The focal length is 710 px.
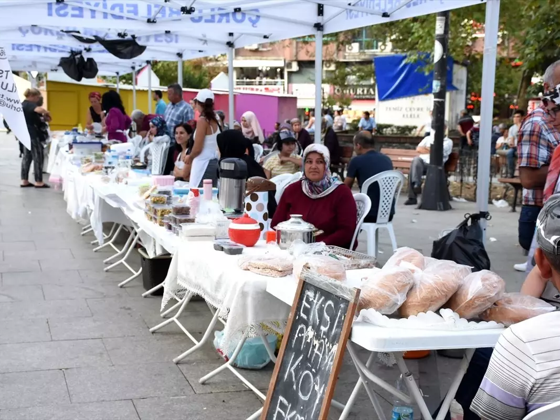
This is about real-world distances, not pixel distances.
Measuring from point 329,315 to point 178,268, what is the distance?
177cm

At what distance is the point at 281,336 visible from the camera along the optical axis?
4.08m

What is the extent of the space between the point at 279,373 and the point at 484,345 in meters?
0.80

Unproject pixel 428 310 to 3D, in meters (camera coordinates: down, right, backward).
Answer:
(0.37, 0.54, -2.59)

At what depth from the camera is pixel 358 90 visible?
150 ft

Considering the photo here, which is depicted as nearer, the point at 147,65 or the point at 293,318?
the point at 293,318

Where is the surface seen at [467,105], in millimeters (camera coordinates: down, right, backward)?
(-3869, 6940, -26193)

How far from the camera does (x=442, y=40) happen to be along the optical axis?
439 inches

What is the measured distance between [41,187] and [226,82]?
44.5 ft

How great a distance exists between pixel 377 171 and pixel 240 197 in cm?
299

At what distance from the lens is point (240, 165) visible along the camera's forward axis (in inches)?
192

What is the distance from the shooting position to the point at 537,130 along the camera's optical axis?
5.70 meters

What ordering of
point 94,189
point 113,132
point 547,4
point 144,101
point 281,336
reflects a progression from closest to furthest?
point 281,336 → point 94,189 → point 547,4 → point 113,132 → point 144,101

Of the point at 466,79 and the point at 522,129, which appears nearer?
the point at 522,129

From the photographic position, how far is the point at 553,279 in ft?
6.26

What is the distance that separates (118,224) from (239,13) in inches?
122

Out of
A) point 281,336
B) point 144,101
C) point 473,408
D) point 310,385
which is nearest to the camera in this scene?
point 473,408

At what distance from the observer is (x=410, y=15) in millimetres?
7002

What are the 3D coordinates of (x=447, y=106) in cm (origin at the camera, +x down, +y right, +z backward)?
(-280, 452, -1912)

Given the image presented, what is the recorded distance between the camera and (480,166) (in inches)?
227

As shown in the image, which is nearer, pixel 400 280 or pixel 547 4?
pixel 400 280

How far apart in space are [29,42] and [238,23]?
4104 mm

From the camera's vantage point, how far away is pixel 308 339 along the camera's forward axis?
2654 millimetres
